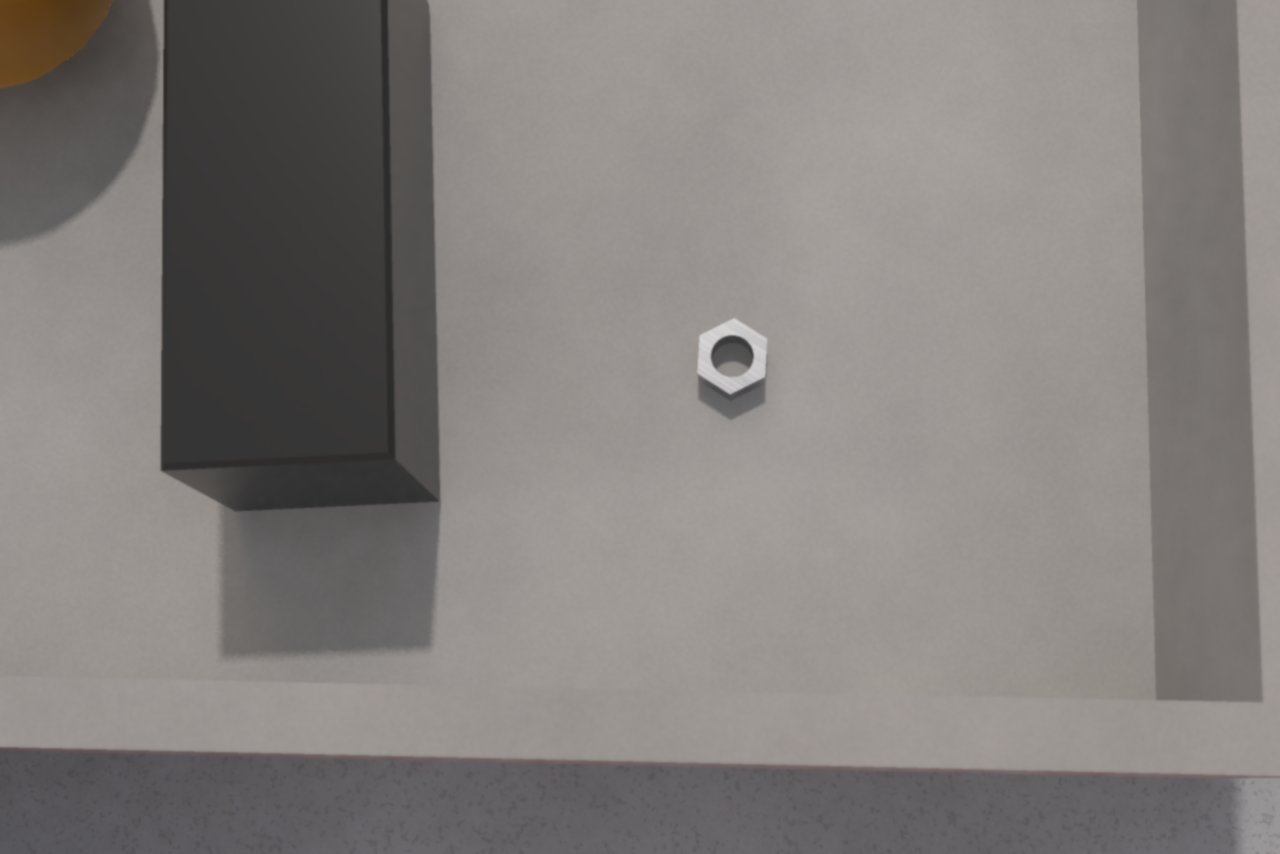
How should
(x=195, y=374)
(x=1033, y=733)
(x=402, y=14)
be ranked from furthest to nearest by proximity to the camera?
(x=402, y=14), (x=195, y=374), (x=1033, y=733)

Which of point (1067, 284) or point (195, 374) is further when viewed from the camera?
point (1067, 284)

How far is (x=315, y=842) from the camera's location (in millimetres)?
355

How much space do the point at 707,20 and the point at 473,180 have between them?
5.7cm

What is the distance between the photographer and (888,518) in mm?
358

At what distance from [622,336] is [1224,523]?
0.399 ft

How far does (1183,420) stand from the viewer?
1.085 ft

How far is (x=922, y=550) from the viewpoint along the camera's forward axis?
357 mm

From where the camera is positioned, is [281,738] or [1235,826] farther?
[1235,826]

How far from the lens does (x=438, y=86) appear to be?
0.38 meters

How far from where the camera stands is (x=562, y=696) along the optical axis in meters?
0.28

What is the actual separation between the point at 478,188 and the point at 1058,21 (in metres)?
0.12

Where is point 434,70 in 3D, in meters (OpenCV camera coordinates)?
(-0.041, -0.072, 0.380)

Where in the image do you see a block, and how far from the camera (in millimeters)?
(299,253), 321 millimeters

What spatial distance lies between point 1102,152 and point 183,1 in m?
0.18

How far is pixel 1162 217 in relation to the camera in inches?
13.76

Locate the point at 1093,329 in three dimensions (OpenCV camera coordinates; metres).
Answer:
(0.087, -0.019, 0.363)

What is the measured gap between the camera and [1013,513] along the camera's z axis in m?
0.36
